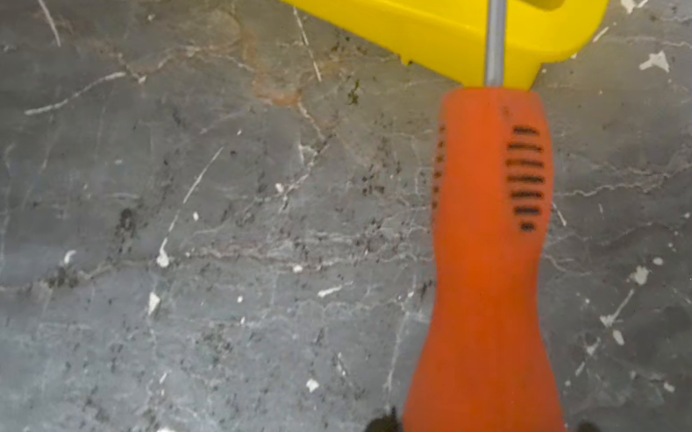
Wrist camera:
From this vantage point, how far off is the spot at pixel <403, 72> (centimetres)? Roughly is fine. approximately 20 centimetres
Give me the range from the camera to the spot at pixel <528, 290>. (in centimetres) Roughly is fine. approximately 8 centimetres
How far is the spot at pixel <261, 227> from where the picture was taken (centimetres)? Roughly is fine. approximately 21 centimetres
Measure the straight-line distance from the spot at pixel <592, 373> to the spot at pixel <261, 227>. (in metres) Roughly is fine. approximately 0.12 metres
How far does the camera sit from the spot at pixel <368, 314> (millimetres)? approximately 199 millimetres
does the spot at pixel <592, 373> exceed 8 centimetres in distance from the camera yes
